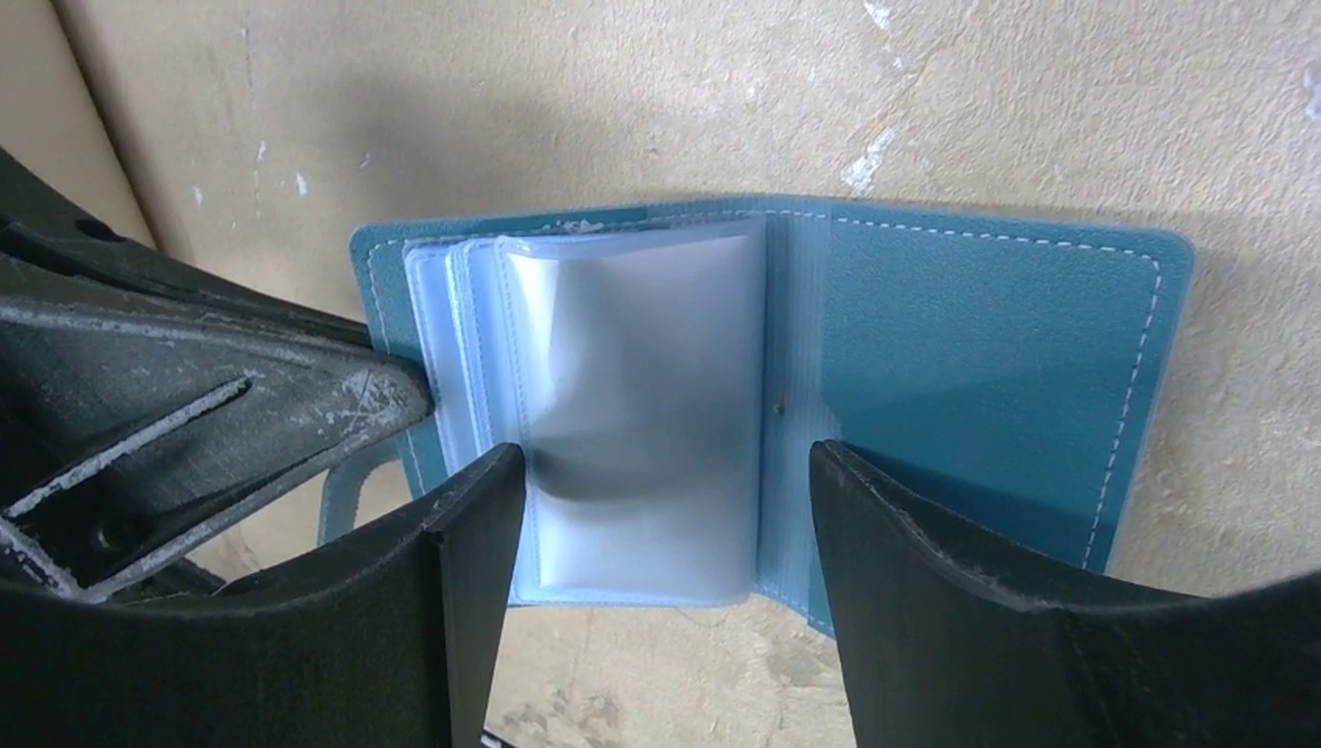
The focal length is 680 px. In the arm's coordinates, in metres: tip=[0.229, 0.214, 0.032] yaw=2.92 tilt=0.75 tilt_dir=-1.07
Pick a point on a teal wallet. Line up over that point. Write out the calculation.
Teal wallet: pixel (960, 338)
Going straight down, the gripper lands at: (665, 454)
Error right in the image ≈ 0.055 m
Error up in the image ≈ 0.033 m
Image right, in the arm's axes = (cos(yaw), sin(yaw)) = (cos(2.92), sin(2.92)) = (-0.976, 0.220)
Image up, in the arm's axes = (-sin(yaw), cos(yaw)) = (-0.220, -0.976)
Move = error right × image right + error up × image up = 0.055 × (-0.976, 0.220) + 0.033 × (-0.220, -0.976) = (-0.061, -0.020) m
New position = tip + move = (0.229, 0.214) + (-0.061, -0.020) = (0.168, 0.194) m
Length of the move = √((-0.061)² + (-0.020)²) = 0.064 m
Lined up before the move (within 0.02 m)? 0.064 ≥ 0.02, so no
